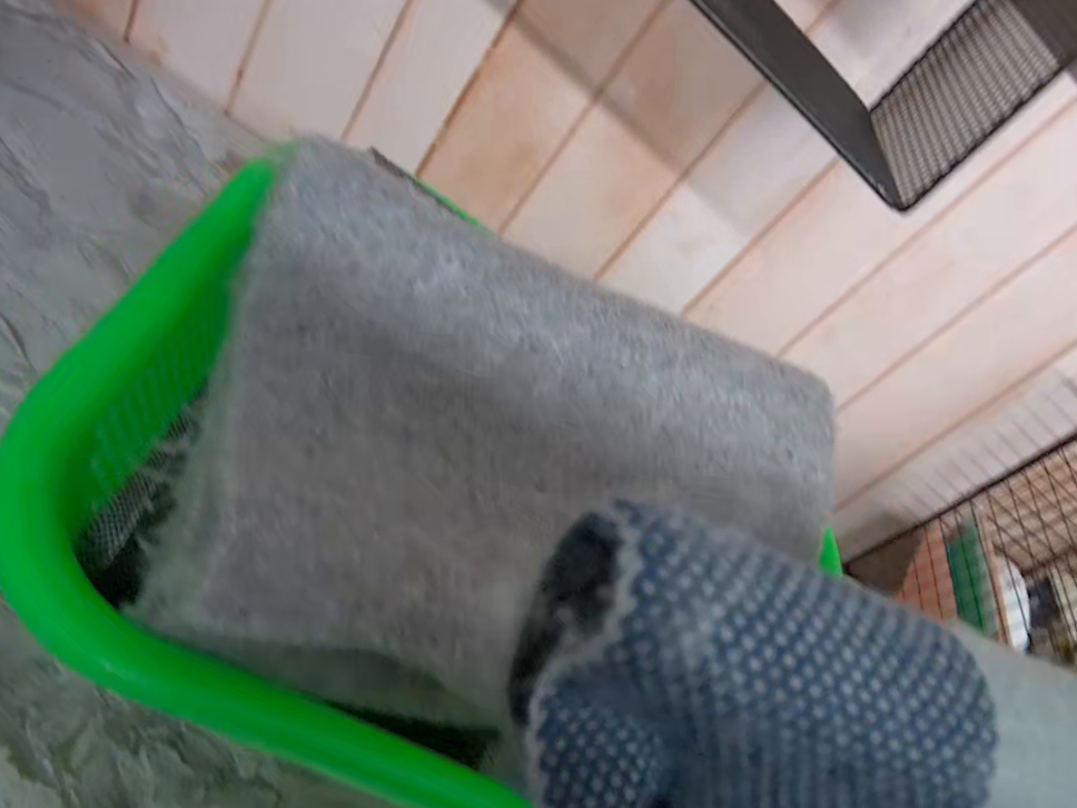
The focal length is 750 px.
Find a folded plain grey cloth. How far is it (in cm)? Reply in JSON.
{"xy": [477, 421], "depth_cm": 28.6}
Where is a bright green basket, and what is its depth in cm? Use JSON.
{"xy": [62, 421], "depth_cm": 22.3}
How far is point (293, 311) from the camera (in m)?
0.278
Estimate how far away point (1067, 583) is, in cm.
56.0
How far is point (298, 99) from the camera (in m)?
0.482
